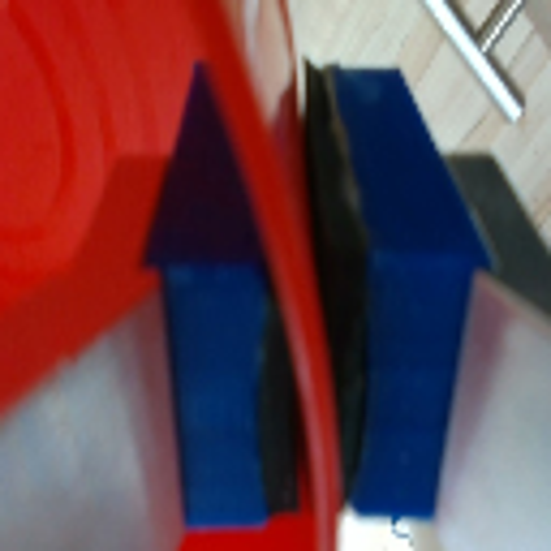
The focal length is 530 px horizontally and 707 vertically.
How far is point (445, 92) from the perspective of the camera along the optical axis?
22.15 inches

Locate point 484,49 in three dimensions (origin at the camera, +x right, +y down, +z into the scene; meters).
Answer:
(0.101, -0.082, 0.260)

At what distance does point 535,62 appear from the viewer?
543mm

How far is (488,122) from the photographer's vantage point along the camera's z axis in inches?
22.49

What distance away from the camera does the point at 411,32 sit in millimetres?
541

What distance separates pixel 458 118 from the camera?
1.879ft

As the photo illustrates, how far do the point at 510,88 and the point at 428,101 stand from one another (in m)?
0.315

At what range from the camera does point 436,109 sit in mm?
571

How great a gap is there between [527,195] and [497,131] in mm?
72

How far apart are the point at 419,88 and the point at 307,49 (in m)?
0.122

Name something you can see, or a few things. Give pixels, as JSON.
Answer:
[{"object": "orange-red bowl", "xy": [88, 195]}]

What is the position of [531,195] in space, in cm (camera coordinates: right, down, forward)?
(28.6, -6.6, 60.2)

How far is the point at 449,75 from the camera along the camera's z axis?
0.555 meters

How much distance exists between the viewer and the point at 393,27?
0.541 meters
